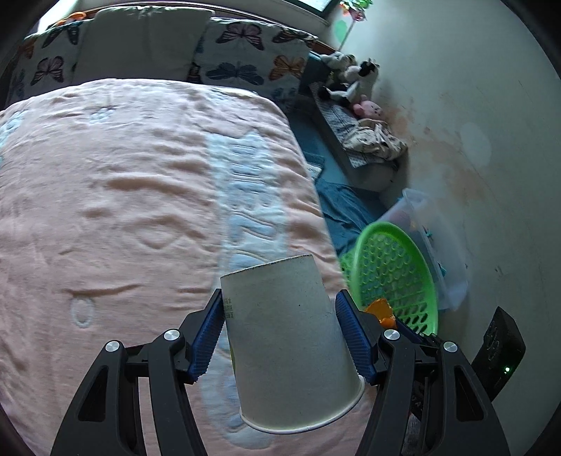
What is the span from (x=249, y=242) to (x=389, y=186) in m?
1.00

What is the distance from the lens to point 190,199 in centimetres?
21.5

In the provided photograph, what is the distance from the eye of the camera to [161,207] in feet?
0.64

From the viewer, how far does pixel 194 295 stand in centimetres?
17.5

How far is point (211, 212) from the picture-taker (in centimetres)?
22.0

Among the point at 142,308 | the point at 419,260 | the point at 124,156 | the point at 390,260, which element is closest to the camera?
the point at 142,308

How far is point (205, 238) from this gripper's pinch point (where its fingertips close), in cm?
10.9

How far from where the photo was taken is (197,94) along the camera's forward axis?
296 millimetres

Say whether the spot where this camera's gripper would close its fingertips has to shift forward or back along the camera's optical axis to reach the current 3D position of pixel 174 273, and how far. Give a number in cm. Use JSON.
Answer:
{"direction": "forward", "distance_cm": 4.4}

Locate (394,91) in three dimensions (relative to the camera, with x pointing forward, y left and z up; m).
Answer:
(0.845, -0.621, 0.802)

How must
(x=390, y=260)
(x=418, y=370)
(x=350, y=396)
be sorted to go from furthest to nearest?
(x=390, y=260)
(x=350, y=396)
(x=418, y=370)

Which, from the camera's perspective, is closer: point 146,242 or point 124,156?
point 146,242

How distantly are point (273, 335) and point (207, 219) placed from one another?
15.6 centimetres

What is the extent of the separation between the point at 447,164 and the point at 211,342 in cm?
104.8

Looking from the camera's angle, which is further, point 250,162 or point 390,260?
point 390,260

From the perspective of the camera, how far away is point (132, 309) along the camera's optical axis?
14.2 cm

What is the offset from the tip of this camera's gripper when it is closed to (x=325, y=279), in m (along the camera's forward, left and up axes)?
(0.110, -0.052, -0.012)

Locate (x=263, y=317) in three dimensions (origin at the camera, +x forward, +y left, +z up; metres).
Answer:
(0.094, 0.007, -0.036)

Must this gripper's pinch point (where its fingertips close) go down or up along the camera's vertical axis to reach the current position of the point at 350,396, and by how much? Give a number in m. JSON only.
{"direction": "down", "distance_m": 0.043}

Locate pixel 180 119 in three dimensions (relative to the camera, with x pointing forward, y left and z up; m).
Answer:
(0.259, 0.147, 0.177)

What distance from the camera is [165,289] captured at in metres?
0.17

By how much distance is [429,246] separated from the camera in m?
0.54

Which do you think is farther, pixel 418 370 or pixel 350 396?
pixel 350 396

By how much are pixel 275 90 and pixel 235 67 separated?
0.24m

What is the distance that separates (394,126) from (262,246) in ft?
3.58

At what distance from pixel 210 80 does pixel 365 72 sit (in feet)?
2.58

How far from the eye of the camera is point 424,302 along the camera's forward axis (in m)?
0.36
